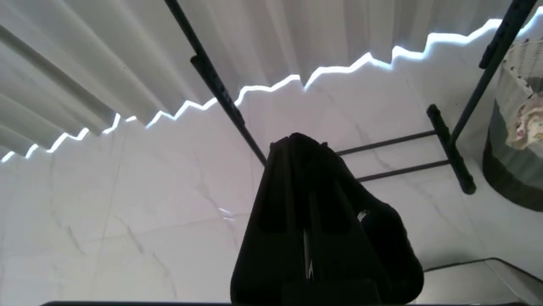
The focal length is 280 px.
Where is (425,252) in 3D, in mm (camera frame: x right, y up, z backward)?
(551, -346, -971)

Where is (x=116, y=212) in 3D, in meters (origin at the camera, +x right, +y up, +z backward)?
(-0.770, -0.295, -1.381)

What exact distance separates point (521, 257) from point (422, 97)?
708 millimetres

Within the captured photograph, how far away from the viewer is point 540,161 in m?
0.732

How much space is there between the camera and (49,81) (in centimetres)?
133.3

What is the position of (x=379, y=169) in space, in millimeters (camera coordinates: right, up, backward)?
(459, -64, -1153)

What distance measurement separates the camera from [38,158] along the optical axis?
169.6 centimetres

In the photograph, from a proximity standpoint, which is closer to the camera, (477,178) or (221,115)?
(477,178)

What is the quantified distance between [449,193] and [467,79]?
0.570m

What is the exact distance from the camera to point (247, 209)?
1.207 meters

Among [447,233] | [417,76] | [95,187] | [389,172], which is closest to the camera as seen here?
[447,233]

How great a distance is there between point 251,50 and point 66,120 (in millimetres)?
1159

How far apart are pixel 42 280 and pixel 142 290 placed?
1.839 feet

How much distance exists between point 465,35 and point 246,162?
4.050ft

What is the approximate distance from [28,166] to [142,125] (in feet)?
2.606

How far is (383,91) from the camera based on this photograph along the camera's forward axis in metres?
1.323

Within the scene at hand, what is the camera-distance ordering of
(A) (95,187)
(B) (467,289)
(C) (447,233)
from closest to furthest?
(B) (467,289) < (C) (447,233) < (A) (95,187)

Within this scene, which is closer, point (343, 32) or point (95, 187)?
point (343, 32)

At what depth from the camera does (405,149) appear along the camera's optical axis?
116.1cm

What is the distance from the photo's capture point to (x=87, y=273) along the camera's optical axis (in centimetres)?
126.6

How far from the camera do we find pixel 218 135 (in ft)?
4.729

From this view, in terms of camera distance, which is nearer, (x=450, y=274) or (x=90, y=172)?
(x=450, y=274)

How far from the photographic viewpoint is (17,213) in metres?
1.537
